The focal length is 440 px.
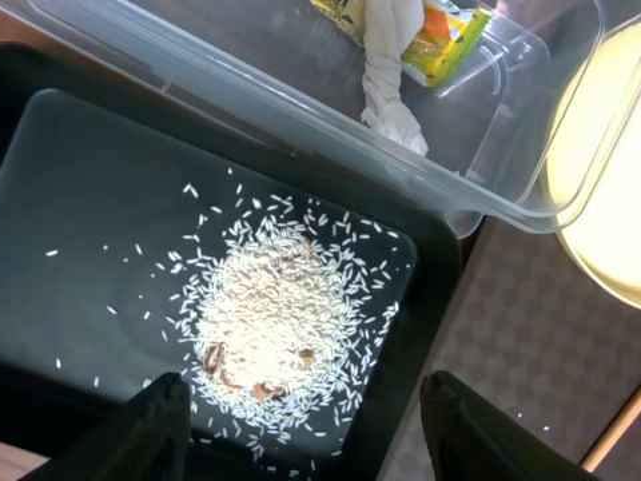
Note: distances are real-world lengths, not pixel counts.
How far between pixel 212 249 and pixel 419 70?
0.534 ft

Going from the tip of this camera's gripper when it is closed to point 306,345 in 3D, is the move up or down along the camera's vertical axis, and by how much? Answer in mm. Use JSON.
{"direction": "down", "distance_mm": 30}

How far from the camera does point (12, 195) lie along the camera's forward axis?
0.794 feet

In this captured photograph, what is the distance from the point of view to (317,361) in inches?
10.55

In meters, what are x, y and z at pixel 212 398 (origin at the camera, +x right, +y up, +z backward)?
(-0.066, -0.096, -0.260)

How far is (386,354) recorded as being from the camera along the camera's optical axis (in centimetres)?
27.5

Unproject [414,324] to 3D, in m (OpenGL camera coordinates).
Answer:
(0.058, -0.051, -0.270)

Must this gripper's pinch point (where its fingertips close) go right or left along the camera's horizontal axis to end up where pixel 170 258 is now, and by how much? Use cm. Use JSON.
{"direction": "left", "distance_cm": 8.5}

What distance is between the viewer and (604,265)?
0.29 meters

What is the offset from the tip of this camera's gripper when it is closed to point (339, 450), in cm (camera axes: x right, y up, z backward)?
(1.7, -9.9, -17.9)

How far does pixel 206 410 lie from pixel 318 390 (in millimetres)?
70

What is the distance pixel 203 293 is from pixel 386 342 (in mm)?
118

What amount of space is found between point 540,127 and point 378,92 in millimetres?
100

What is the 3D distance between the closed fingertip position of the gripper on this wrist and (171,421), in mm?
27

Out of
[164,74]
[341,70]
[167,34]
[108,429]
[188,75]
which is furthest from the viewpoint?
[341,70]

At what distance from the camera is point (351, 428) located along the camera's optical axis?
10.80 inches

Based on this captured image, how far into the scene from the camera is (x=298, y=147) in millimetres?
249

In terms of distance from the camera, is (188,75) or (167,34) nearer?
(167,34)

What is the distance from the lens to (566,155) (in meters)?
0.20

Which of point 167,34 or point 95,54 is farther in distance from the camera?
point 95,54

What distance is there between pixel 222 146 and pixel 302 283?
3.73 inches

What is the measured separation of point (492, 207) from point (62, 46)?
248 millimetres

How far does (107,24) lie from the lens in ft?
0.68

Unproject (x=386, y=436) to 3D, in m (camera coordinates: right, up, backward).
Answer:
(0.039, -0.115, -0.255)

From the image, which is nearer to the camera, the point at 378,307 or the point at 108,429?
the point at 108,429

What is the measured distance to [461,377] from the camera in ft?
0.93

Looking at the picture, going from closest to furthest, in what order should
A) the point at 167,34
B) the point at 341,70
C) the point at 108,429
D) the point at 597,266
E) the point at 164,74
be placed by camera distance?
1. the point at 108,429
2. the point at 167,34
3. the point at 164,74
4. the point at 341,70
5. the point at 597,266
